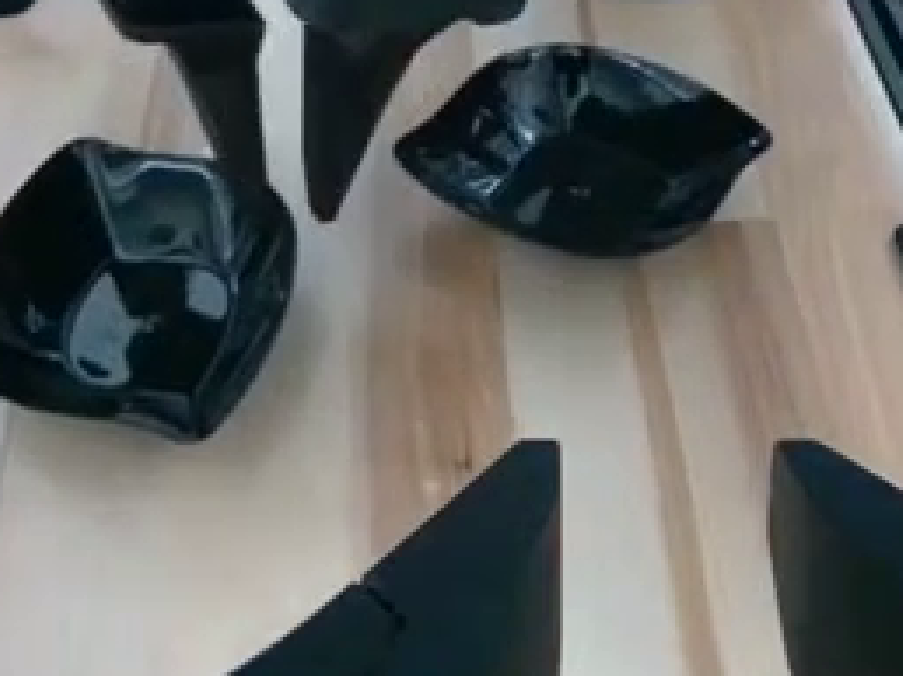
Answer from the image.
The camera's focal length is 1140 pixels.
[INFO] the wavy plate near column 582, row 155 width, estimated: 90 mm
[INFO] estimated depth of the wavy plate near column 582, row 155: 341 mm
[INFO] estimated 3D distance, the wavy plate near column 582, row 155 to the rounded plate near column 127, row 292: 135 mm
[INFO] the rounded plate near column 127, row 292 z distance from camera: 307 mm
